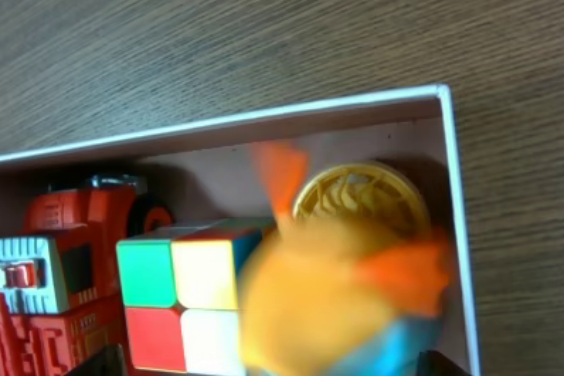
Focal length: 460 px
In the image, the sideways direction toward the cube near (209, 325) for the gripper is left.
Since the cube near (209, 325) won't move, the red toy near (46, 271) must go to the right in the image to meet it.
